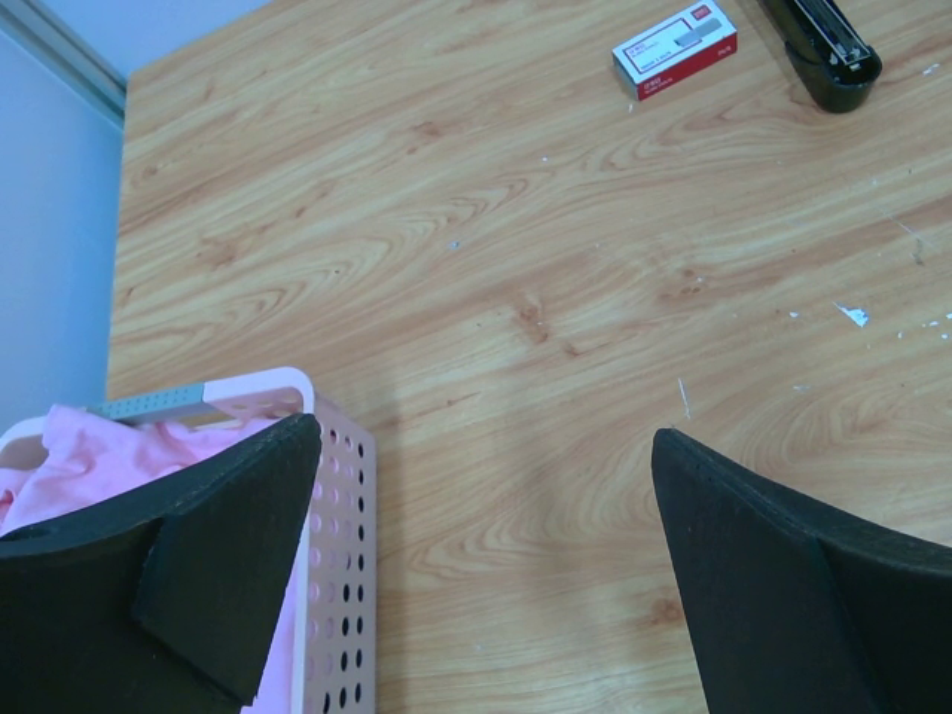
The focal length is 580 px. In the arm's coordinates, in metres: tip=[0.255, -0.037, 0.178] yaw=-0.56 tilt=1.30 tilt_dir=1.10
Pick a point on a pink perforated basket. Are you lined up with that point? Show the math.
Pink perforated basket: at (350, 491)
Spot straight below the gripper: (588, 526)
Gap right in the image ≈ -0.117 m
Gap up in the image ≈ 0.015 m
Image right, in the arm's axes = (cos(yaw), sin(yaw)) = (cos(-0.56), sin(-0.56)) = (0.847, -0.531)
Image up, in the arm's axes = (-sin(yaw), cos(yaw)) = (0.531, 0.847)
Move = gap right × image right + gap up × image up = -0.117 × (0.847, -0.531) + 0.015 × (0.531, 0.847) = (-0.091, 0.075) m
New position = tip + move = (0.255, -0.037) + (-0.091, 0.075) = (0.164, 0.038) m
Length of the move = √((-0.091)² + 0.075²) = 0.118 m
Lined up (within 0.02 m)? 0.118 ≥ 0.02, so no
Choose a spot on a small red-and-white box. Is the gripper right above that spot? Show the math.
Small red-and-white box: at (674, 46)
Spot straight below the gripper: (588, 526)
Gap right in the image ≈ 0.074 m
Gap up in the image ≈ 0.291 m
Image right, in the arm's axes = (cos(yaw), sin(yaw)) = (cos(-0.56), sin(-0.56)) = (0.847, -0.531)
Image up, in the arm's axes = (-sin(yaw), cos(yaw)) = (0.531, 0.847)
Move = gap right × image right + gap up × image up = 0.074 × (0.847, -0.531) + 0.291 × (0.531, 0.847) = (0.217, 0.207) m
New position = tip + move = (0.255, -0.037) + (0.217, 0.207) = (0.472, 0.170) m
Length of the move = √(0.217² + 0.207²) = 0.300 m
Lined up (within 0.02 m)? 0.300 ≥ 0.02, so no
